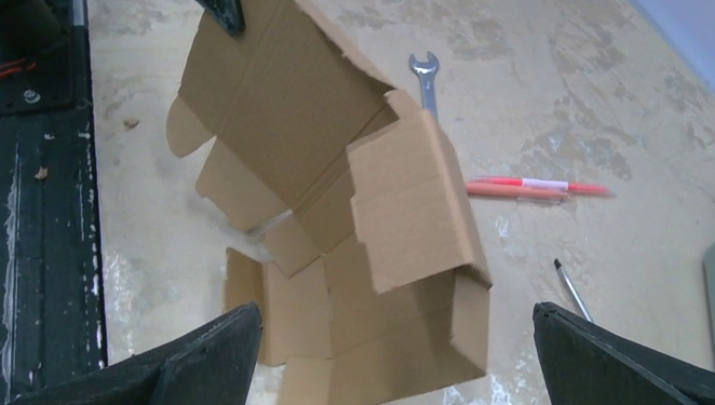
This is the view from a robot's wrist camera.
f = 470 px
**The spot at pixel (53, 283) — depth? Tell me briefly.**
41.0 centimetres, roughly.

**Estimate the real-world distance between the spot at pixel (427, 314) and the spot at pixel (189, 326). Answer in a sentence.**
The distance is about 21.4 centimetres.

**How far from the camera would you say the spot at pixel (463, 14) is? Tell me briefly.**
Close to 61.3 centimetres.

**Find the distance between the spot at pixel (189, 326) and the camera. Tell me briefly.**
Looks like 39.5 centimetres.

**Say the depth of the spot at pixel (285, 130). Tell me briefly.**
35.1 centimetres or so.

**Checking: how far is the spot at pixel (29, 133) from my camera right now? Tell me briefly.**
Maybe 49.2 centimetres.

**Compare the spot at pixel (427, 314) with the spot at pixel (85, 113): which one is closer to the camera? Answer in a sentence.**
The spot at pixel (427, 314) is closer to the camera.

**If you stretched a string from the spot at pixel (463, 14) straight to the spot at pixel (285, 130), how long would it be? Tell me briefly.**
About 37.9 centimetres, straight-line.

